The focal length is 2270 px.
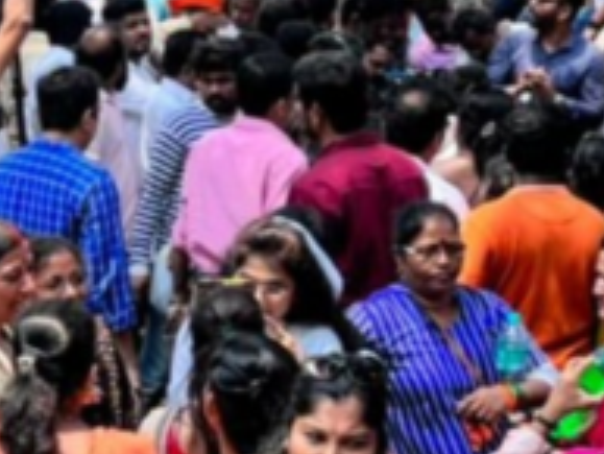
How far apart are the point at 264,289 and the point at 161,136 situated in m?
2.78

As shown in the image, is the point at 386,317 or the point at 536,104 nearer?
the point at 386,317

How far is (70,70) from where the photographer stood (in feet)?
23.0

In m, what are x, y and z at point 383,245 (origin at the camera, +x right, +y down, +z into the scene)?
(0.25, 0.06, 7.06)

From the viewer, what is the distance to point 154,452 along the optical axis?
4.66 meters

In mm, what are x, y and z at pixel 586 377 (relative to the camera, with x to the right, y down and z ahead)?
(627, 331, 4994)

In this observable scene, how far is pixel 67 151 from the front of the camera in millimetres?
6990

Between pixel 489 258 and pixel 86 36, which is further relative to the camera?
pixel 86 36

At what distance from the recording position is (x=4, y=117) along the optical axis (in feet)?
27.2

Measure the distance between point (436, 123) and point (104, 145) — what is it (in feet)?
5.42

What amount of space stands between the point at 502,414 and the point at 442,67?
5247 mm

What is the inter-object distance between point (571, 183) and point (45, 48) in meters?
2.98

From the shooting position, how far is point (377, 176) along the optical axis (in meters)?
7.03

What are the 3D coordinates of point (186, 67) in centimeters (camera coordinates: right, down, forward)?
(-44, -60, 863)

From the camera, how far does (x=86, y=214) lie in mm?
6894

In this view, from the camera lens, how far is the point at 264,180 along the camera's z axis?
7.24 meters

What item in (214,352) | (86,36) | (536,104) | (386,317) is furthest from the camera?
(86,36)

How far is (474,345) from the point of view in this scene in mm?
5736

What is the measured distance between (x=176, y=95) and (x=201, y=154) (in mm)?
1112

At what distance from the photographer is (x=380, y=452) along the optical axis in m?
4.09

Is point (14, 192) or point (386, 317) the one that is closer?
point (386, 317)

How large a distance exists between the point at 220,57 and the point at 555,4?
7.65 ft

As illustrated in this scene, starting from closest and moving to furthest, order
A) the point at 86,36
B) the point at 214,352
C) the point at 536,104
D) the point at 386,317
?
1. the point at 214,352
2. the point at 386,317
3. the point at 536,104
4. the point at 86,36
